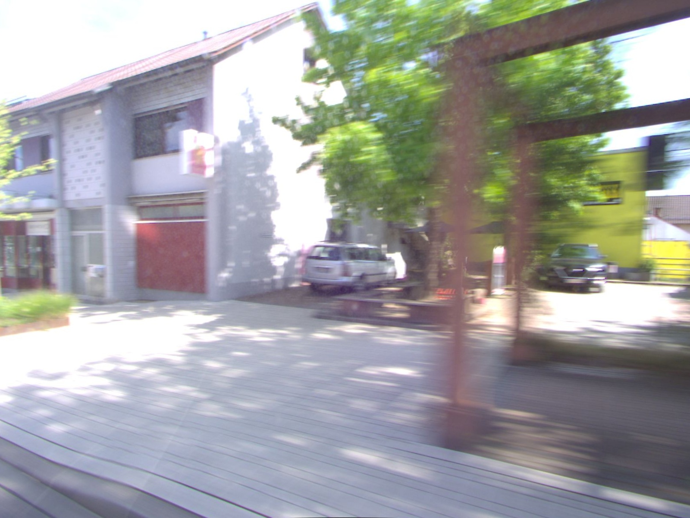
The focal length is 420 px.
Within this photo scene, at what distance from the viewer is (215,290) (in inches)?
458

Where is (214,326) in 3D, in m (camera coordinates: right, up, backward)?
(-2.58, -1.28, -8.30)

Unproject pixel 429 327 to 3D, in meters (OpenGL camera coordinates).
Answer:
(1.59, -1.24, -7.96)

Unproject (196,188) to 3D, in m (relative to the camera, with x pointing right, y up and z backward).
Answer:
(-3.97, 1.79, -11.25)

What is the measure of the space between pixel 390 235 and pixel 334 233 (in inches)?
557

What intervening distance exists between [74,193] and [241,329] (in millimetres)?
9366

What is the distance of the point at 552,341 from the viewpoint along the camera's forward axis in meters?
6.58

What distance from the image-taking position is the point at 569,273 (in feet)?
48.4

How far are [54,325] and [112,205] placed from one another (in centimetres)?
517

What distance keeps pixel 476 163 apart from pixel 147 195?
10.1m

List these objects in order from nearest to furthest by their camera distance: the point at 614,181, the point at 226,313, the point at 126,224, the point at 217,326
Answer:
the point at 614,181 < the point at 217,326 < the point at 226,313 < the point at 126,224

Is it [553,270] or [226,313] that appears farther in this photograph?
[553,270]

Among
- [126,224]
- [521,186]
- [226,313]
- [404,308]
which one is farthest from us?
[126,224]

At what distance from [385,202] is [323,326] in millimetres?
4929

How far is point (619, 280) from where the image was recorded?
59.5 ft

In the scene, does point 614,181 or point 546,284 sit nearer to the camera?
point 614,181

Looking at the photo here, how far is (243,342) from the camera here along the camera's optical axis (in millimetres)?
6867

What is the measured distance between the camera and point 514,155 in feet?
17.0

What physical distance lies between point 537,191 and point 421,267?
590 inches

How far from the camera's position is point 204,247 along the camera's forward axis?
36.8ft

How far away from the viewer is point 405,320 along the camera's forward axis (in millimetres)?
3428

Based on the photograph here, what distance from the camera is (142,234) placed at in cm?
1287
